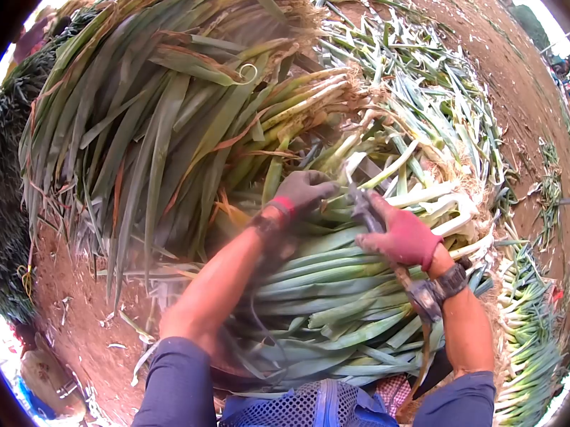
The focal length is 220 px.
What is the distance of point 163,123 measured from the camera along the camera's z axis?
0.947 feet

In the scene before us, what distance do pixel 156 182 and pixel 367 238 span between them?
340mm

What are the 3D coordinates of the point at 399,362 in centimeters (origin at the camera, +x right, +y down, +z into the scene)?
(21.3, 28.4, 29.8)

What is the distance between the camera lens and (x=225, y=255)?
0.287 m

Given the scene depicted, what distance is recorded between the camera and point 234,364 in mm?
278

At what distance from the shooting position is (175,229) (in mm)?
383

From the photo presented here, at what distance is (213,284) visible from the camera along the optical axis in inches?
10.10

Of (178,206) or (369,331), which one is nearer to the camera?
(369,331)

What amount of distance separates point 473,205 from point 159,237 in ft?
2.322

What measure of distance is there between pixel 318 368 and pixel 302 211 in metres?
0.278

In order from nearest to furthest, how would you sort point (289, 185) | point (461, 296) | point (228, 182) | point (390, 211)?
point (461, 296), point (390, 211), point (289, 185), point (228, 182)

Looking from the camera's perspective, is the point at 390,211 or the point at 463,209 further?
the point at 463,209

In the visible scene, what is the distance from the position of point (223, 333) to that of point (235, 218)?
0.669 ft

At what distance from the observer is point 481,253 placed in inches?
15.42

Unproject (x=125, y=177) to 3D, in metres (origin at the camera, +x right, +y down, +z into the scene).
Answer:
(-0.271, -0.062, 0.293)

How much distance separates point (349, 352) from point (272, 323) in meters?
0.150

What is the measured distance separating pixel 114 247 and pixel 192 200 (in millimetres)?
180

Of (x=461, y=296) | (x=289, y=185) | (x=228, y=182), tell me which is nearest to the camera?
(x=461, y=296)

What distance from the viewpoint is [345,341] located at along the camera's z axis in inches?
12.32

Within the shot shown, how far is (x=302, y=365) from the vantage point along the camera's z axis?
302mm

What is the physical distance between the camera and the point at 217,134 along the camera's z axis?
0.347 metres

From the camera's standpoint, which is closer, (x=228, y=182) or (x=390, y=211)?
(x=390, y=211)

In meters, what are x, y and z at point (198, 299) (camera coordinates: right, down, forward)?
(-0.108, 0.106, 0.239)
